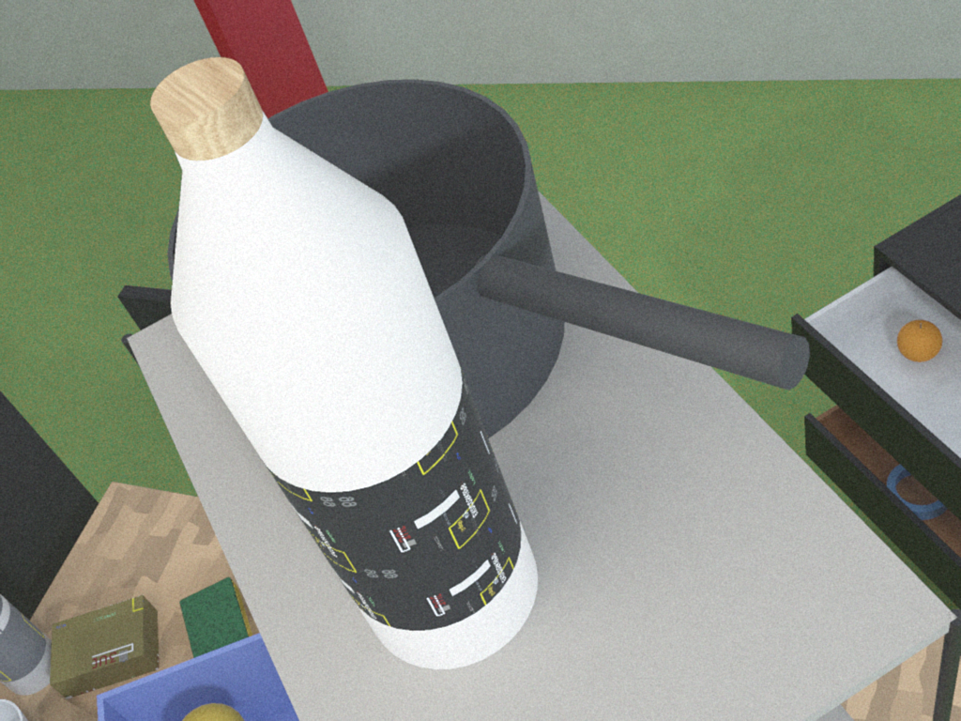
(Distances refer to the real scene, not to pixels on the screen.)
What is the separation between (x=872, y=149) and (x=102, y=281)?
206.6cm

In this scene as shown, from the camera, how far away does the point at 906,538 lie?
183.1 cm

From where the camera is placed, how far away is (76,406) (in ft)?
9.64

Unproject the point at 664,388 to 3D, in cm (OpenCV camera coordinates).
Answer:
(10.0, 1.5, 63.2)

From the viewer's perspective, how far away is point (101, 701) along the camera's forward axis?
125.5 centimetres

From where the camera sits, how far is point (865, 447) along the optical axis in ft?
6.59

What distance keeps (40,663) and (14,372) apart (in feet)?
5.83

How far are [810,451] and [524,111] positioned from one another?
1.60m

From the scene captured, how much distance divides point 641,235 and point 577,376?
2.25 m

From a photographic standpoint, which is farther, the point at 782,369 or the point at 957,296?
the point at 957,296

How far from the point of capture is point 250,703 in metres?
1.35

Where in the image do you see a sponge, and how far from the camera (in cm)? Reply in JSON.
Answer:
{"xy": [215, 617], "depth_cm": 146.0}

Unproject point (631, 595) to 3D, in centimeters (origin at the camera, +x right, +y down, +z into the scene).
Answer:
(7.2, 11.3, 55.8)

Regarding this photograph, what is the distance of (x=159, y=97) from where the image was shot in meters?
0.35

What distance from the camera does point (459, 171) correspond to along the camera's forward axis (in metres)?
0.71

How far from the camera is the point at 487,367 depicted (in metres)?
0.60

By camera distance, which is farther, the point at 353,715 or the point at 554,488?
the point at 554,488

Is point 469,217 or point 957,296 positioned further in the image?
point 957,296
